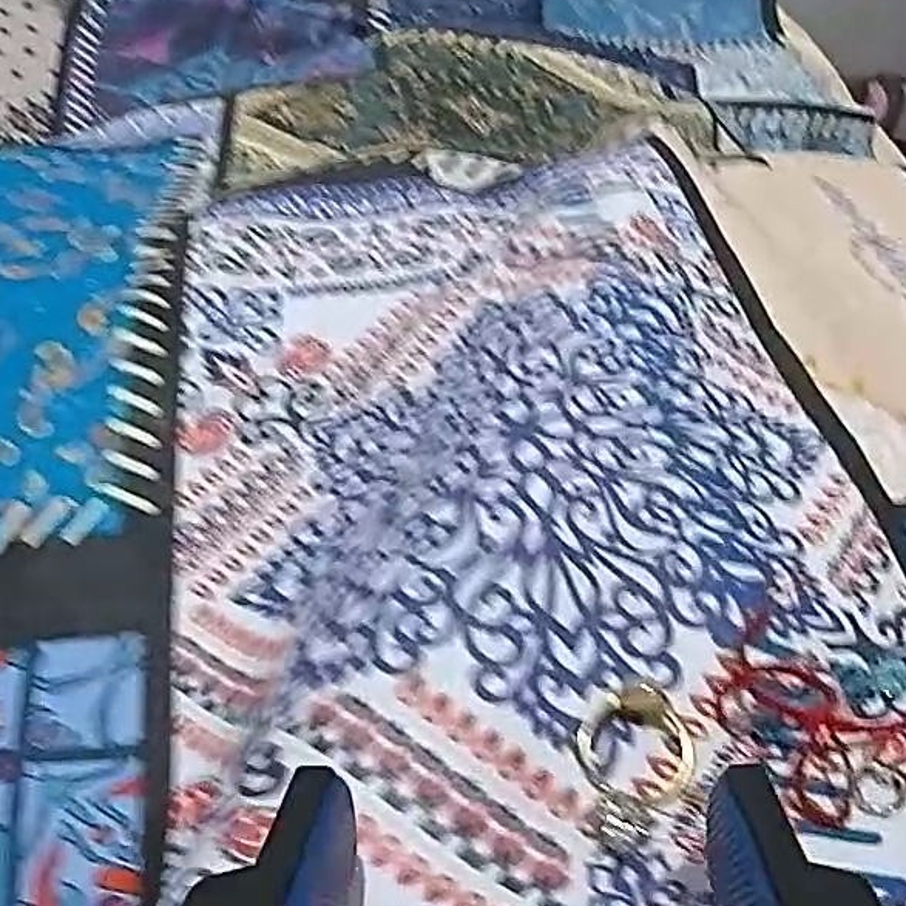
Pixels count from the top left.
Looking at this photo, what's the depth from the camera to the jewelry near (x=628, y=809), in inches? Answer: 6 in
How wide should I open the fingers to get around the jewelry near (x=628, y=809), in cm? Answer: 2 cm
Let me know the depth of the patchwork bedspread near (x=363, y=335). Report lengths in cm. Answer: 27 cm
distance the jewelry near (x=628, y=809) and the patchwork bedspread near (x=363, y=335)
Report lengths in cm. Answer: 17 cm
